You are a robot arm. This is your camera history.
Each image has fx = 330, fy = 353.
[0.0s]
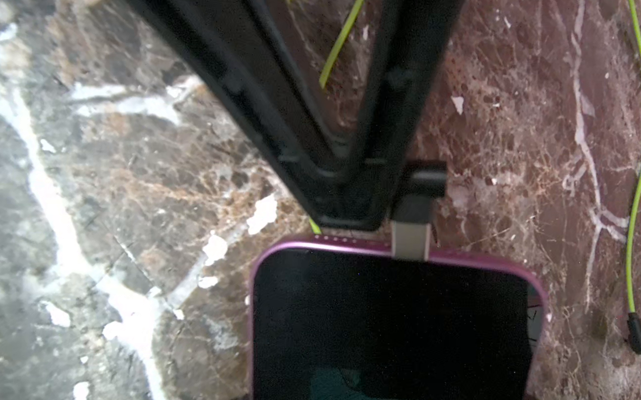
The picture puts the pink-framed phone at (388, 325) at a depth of 7.6 cm.
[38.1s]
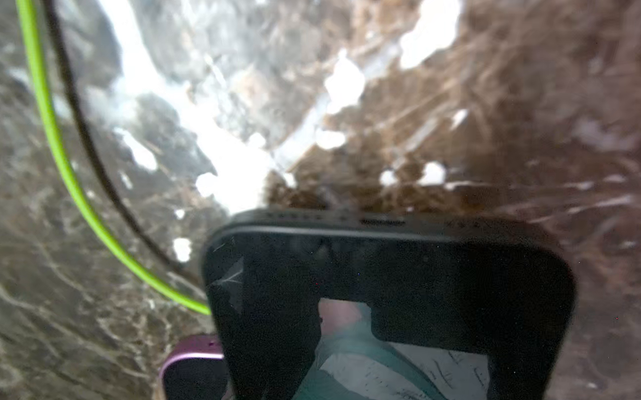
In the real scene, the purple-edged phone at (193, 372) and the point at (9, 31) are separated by 8.4 cm, point to point.
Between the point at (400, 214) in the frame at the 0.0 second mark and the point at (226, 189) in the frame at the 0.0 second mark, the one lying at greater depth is the point at (226, 189) in the frame at the 0.0 second mark.
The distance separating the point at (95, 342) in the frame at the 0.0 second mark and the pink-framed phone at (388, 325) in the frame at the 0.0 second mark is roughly 9.9 cm.
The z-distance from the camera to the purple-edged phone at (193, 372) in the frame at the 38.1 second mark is 10.2 cm.
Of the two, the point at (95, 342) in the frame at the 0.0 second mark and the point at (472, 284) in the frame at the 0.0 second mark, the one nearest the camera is the point at (472, 284) in the frame at the 0.0 second mark.
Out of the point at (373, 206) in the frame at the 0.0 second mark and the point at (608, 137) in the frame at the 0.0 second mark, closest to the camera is the point at (373, 206) in the frame at the 0.0 second mark.
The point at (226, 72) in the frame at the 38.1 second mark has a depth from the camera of 7.5 cm.
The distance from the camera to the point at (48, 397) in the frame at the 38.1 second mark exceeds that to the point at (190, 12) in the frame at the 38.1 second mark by 5.3 cm.
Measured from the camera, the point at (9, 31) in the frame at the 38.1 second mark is 7.8 cm away.
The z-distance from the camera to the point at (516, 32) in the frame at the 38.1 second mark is 6.3 cm.
